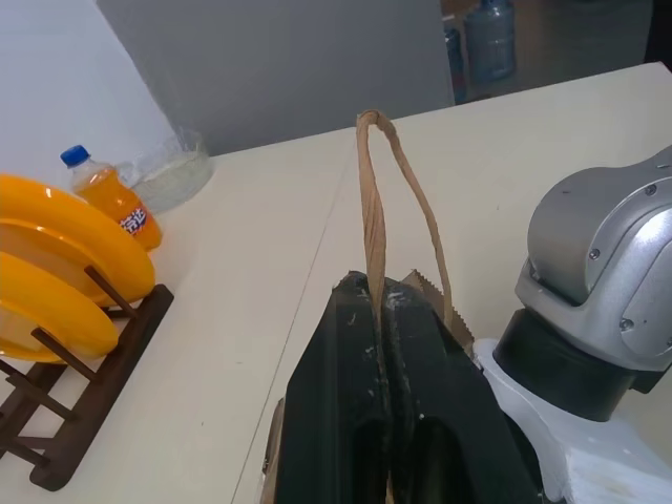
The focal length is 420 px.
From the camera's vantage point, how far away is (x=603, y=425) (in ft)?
0.510

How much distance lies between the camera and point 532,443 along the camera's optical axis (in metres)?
0.149

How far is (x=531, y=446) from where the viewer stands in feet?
0.490

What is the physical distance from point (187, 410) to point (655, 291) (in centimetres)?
33.5

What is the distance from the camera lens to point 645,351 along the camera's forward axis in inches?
5.70

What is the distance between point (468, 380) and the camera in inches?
2.46

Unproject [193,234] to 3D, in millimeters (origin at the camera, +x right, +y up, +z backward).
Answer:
(-190, 27, -555)

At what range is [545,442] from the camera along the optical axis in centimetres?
14.4

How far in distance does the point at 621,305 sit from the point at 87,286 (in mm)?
430

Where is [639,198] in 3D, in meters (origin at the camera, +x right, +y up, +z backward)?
(0.105, 0.019, -0.140)

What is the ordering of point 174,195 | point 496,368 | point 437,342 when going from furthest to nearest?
point 174,195 → point 496,368 → point 437,342

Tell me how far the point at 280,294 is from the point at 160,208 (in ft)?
1.061

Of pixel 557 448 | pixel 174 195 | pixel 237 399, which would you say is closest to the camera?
pixel 557 448

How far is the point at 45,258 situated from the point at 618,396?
42.4 centimetres

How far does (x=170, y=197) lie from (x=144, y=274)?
24.8cm

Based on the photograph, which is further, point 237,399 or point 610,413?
point 237,399

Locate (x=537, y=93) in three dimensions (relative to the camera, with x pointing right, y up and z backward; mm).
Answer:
(262, 208, -528)

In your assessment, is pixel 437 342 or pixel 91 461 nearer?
pixel 437 342

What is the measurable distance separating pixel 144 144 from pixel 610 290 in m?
0.765

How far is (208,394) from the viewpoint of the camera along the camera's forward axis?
35.1 centimetres

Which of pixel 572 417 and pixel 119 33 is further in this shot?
pixel 119 33

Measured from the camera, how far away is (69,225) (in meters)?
0.354

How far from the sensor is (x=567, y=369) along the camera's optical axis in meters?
0.155
